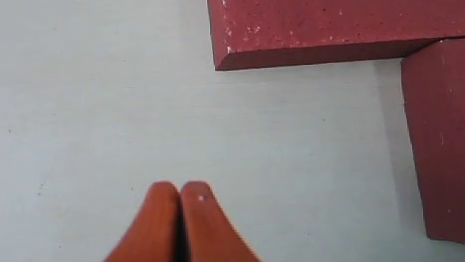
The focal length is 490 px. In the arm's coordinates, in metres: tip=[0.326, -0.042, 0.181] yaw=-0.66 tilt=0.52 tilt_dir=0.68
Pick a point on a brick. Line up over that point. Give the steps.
Brick: at (448, 85)
Going straight down, the gripper lands at: (136, 185)
Offset right in the picture ≈ 0.177 m
Offset up in the picture ≈ 0.060 m
Picture right, in the arm's axes = (cos(yaw), sin(yaw)) = (cos(-0.66), sin(-0.66)) = (0.790, -0.613)
Picture up, in the arm's axes = (-sin(yaw), cos(yaw)) = (0.613, 0.790)
Move = offset right · picture right + offset up · picture up = 0.177 · (0.790, -0.613) + 0.060 · (0.613, 0.790) = (0.177, -0.061) m
New position = tip + move = (0.326, -0.042) + (0.177, -0.061) = (0.503, -0.103) m
Distance to move = √(0.177² + (-0.061)²) = 0.187 m
Lined up already (within 0.02 m)? 0.187 ≥ 0.02, so no
